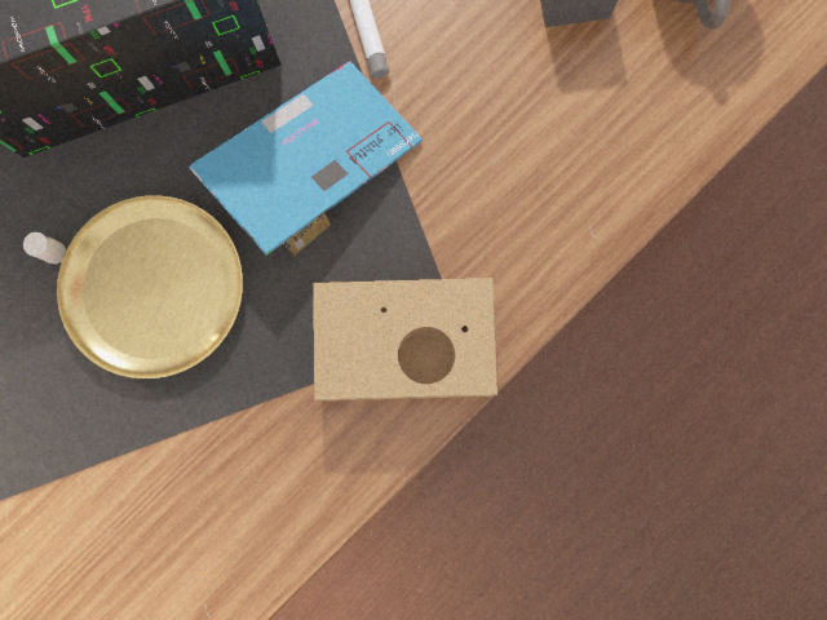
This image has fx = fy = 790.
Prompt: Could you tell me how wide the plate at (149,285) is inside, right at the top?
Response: Approximately 0.134m

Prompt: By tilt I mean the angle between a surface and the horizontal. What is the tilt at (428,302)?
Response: Approximately 0 deg

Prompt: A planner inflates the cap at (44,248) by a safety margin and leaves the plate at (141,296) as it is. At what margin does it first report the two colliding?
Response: Approximately 0.005m

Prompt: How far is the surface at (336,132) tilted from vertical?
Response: Approximately 74 deg

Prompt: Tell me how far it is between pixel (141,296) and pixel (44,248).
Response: Approximately 0.074m

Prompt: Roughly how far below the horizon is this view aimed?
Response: Approximately 82 deg

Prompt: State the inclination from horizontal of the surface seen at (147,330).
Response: Approximately 0 deg

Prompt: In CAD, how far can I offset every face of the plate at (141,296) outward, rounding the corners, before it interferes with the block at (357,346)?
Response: Approximately 0.056m

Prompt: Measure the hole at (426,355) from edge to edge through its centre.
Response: Approximately 0.040m

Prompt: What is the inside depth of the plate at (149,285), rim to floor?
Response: Approximately 0.010m

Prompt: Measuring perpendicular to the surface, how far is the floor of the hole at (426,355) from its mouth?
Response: Approximately 0.033m

